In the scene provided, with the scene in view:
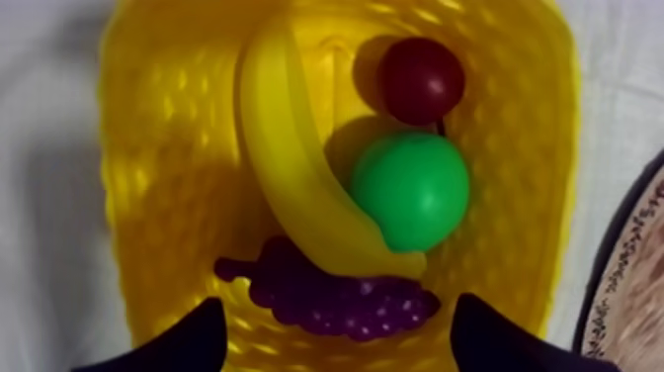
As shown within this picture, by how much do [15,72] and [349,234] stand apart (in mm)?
276

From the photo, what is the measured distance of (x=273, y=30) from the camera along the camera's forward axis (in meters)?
0.181

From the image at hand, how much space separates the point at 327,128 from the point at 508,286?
0.434ft

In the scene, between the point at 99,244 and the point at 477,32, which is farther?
the point at 99,244

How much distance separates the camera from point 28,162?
0.226 metres

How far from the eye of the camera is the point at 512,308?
0.172 m

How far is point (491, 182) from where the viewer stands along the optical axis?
0.184m

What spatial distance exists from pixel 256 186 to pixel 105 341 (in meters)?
0.203

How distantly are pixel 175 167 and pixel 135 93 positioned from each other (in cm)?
4.3

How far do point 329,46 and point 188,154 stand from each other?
9.8cm

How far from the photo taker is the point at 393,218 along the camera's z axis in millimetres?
189

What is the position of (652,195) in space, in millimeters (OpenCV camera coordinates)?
(271, 5, 238)

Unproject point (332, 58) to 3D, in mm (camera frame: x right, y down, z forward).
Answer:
(0, -74, 209)

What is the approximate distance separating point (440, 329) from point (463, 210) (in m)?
0.077

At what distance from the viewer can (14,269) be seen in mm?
246

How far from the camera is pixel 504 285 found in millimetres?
177

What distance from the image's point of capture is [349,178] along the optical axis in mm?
224

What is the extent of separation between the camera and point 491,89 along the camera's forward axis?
17.6cm

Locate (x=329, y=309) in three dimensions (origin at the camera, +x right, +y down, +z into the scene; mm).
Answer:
(-1, 63, 195)
